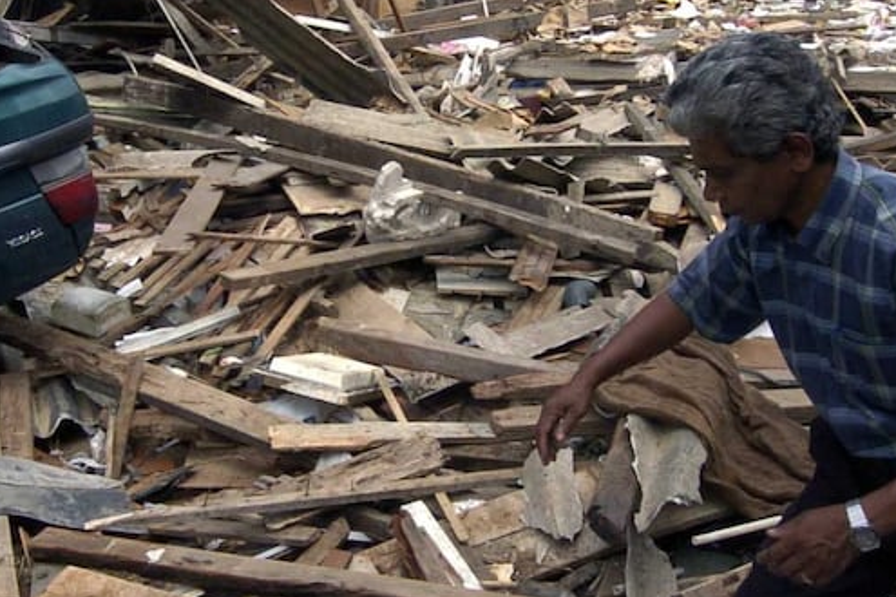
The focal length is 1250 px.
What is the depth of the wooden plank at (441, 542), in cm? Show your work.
Edges: (407, 502), (466, 589)
Physical size ~ 31.7 cm
Size in the image = sqrt((466 - 407)**2 + (589 - 502)**2) = 105 px
Depth = focal length * physical size / size in the image = 1250 * 31.7 / 105 = 377.4 cm
